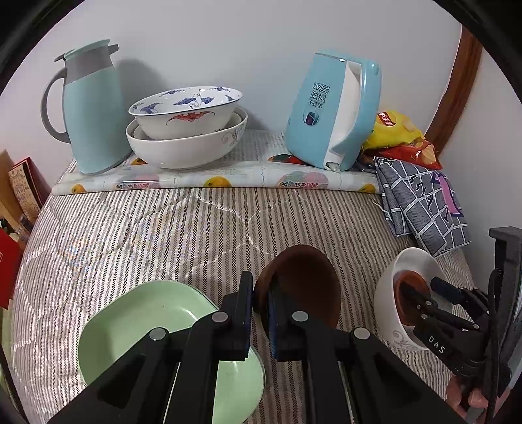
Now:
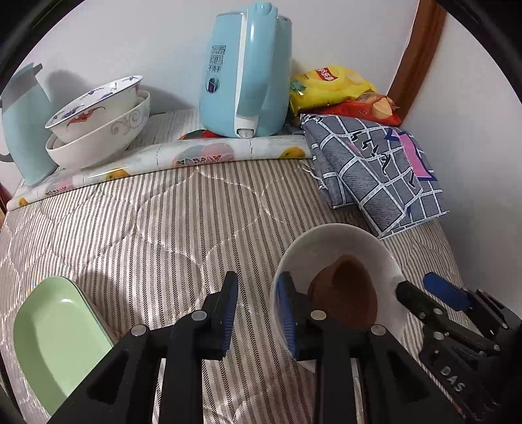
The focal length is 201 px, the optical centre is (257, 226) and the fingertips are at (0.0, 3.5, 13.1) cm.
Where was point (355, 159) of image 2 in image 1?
[416, 200]
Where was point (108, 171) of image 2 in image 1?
[209, 178]
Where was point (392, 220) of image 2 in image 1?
[438, 248]
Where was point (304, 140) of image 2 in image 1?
[376, 179]
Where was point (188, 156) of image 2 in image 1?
[291, 179]
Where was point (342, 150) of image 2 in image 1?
[408, 192]
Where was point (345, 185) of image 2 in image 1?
[407, 219]
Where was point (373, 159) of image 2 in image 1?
[423, 199]
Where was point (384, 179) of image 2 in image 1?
[430, 215]
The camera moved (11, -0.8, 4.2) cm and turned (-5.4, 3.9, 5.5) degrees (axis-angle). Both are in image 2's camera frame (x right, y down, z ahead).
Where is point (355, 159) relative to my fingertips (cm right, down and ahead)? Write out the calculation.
Same point in image 1: (416, 200)
Lens distortion: too large to triangulate
Estimated depth ≈ 20.4 cm
Right of the camera ≈ 11.3 cm
Down from the camera ≈ -7.8 cm
Offset = (right, down, depth) - fingertips = (11.3, -7.8, 20.4) - (0.0, 3.5, 13.1) = (11.3, -11.3, 7.3) cm
If I closed now, would that point be between the fingertips? no
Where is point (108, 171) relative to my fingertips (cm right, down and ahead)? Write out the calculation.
Same point in image 1: (209, 178)
Lens distortion: too large to triangulate
Estimated depth ≈ 20.8 cm
Right of the camera ≈ -20.1 cm
Down from the camera ≈ -7.4 cm
Offset = (right, down, depth) - fingertips = (-20.1, -7.4, 20.8) - (0.0, 3.5, 13.1) = (-20.1, -10.9, 7.7) cm
If I closed now, would that point be between the fingertips? no
